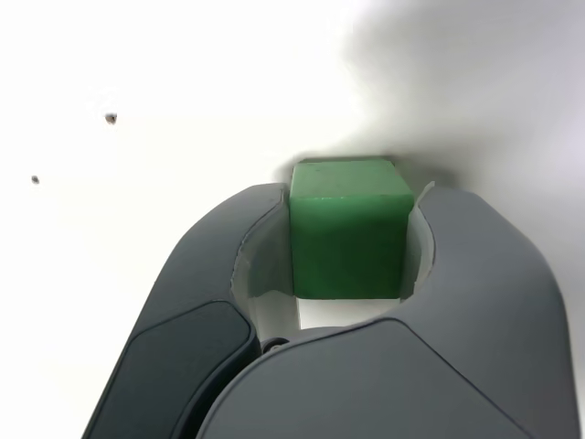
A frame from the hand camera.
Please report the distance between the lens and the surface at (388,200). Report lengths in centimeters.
It's 10.6 centimeters away.
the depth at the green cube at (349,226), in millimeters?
Its depth is about 110 millimeters.
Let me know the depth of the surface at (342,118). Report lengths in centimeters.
The surface at (342,118) sits about 15.1 centimeters away.
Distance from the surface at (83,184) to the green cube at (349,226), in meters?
Looks like 0.142 meters.
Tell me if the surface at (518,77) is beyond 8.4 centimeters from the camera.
yes
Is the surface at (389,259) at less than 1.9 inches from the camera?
no
